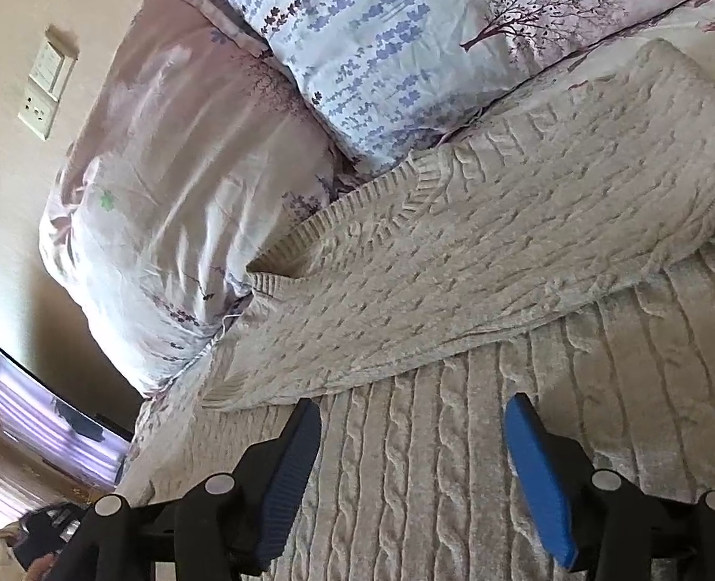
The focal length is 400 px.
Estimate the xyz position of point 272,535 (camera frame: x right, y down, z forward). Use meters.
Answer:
(-0.019, 0.049, 0.070)

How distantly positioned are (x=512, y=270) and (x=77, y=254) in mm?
521

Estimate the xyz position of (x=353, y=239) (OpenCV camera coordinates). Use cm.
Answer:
(-0.4, -4.0, 31.7)

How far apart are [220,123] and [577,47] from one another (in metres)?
0.31

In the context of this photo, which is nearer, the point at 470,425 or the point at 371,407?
the point at 470,425

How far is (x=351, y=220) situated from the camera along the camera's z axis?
0.33 m

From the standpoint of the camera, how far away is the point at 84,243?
0.41 m

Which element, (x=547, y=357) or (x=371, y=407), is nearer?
(x=547, y=357)

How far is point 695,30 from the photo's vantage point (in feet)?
0.48

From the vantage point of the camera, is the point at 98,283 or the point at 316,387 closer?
the point at 316,387

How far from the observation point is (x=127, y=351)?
50.0 cm

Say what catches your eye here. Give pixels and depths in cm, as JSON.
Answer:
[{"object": "pillows", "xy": [414, 9], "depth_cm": 23.7}]

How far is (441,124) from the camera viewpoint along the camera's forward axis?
297 millimetres

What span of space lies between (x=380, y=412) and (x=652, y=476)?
0.365 ft

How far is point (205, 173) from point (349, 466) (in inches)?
11.91

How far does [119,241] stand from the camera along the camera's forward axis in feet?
1.26

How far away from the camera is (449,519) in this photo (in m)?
0.11

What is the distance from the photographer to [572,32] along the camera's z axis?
22.0 centimetres
